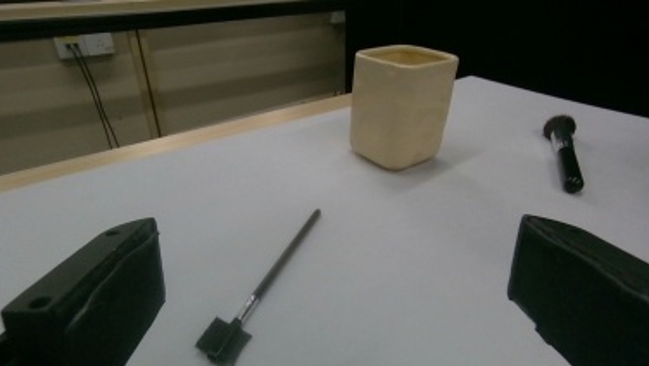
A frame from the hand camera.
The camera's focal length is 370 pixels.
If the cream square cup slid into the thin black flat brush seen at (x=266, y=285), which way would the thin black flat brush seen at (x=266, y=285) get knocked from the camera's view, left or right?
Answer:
left
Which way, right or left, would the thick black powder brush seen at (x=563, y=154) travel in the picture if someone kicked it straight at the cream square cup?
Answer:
left
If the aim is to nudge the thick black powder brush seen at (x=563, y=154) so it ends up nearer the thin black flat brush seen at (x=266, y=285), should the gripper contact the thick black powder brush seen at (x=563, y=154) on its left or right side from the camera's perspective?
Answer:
right
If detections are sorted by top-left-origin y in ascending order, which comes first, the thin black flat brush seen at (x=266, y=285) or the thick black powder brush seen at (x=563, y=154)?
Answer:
the thick black powder brush
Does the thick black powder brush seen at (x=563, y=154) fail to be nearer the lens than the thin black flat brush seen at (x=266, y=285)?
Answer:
yes
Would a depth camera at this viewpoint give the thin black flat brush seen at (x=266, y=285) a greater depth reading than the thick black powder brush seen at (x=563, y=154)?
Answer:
no
